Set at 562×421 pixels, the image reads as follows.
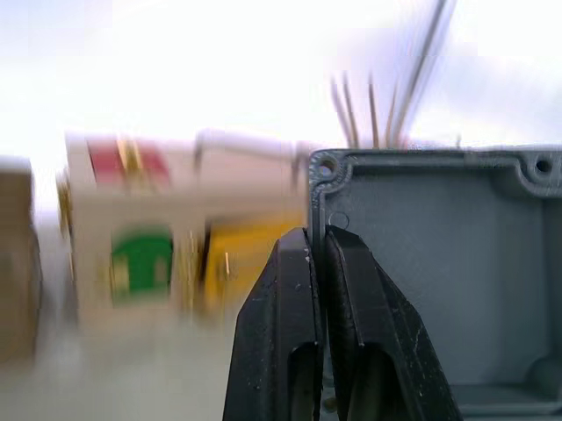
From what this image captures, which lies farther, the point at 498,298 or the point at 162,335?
the point at 162,335

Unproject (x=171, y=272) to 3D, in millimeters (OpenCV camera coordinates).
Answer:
(-89, 52, 278)

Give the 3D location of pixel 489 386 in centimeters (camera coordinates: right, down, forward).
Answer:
(6.2, 5.3, 10.1)

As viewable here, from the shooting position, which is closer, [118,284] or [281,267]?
[281,267]

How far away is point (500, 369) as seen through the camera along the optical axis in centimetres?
10.1

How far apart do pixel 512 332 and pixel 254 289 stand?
3.24 inches

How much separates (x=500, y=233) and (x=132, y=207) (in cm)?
22.2

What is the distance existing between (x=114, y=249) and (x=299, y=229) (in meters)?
0.20

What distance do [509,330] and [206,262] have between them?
8.96 inches

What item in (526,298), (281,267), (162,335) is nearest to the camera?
(281,267)

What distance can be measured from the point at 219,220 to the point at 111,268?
8.7 cm

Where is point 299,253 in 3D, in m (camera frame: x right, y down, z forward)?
(0.004, 0.011, 0.080)

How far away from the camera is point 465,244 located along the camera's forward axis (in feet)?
0.34

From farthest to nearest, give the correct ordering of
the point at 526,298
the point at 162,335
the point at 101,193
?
the point at 162,335, the point at 101,193, the point at 526,298

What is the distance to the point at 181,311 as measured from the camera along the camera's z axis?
29.9 centimetres

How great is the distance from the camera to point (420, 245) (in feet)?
0.34

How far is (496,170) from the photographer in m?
0.10

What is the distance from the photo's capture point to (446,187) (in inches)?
4.10

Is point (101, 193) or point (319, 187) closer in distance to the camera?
point (319, 187)

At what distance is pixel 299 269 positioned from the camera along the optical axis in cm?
7.3

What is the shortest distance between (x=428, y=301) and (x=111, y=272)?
229 mm

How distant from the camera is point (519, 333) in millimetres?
101

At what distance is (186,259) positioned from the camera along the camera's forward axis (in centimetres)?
28.0
